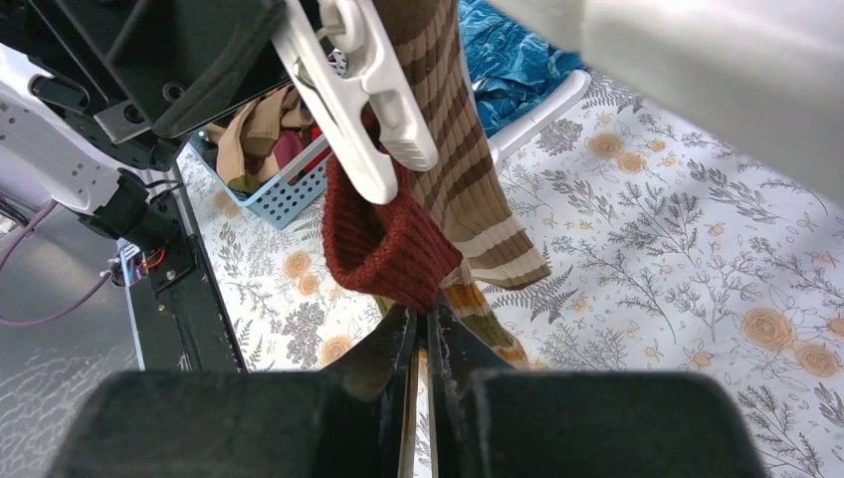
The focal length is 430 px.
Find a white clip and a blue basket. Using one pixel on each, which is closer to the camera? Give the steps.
White clip: at (373, 85), depth ~ 9.0 cm
Blue basket: at (283, 198), depth ~ 58.6 cm
Compare the depths: 9.0 < 58.6
Answer: white clip
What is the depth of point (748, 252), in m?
0.425
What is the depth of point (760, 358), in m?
0.379
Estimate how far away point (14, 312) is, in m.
0.708
